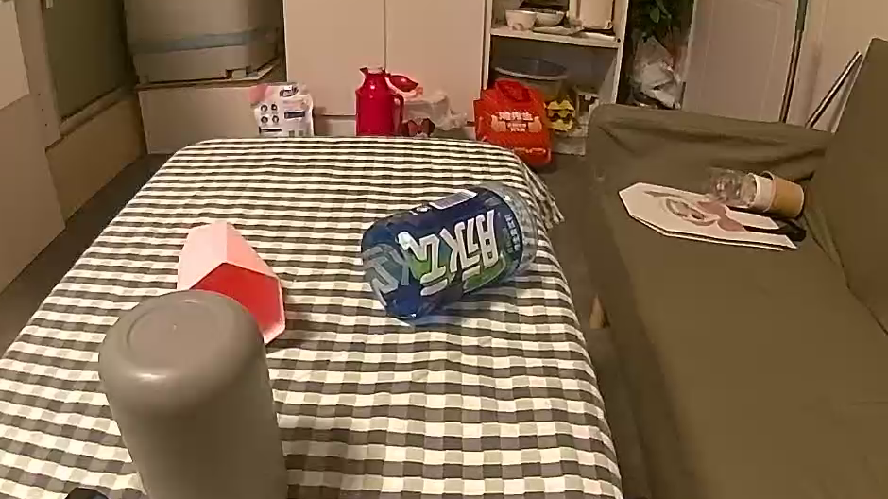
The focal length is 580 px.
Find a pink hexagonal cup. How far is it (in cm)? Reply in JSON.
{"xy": [218, 262], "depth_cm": 32.5}
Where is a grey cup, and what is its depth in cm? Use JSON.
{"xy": [186, 386], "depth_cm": 20.4}
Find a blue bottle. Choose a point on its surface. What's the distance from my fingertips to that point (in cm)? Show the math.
Where the fingertips would meet: at (367, 488), depth ≈ 12.9 cm
Blue bottle: at (428, 258), depth ≈ 35.0 cm
Forward = object depth - fingertip depth = 35.0 - 12.9 = 22.1 cm
Right of the fingertips ≈ 3.8 cm
Down from the fingertips ≈ -7.8 cm
Straight-line distance = √(forward² + right² + down²) = √(22.1² + 3.8² + (-7.8)²) = 23.7 cm
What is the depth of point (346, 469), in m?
0.29
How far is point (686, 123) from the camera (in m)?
1.01
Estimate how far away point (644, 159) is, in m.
1.04
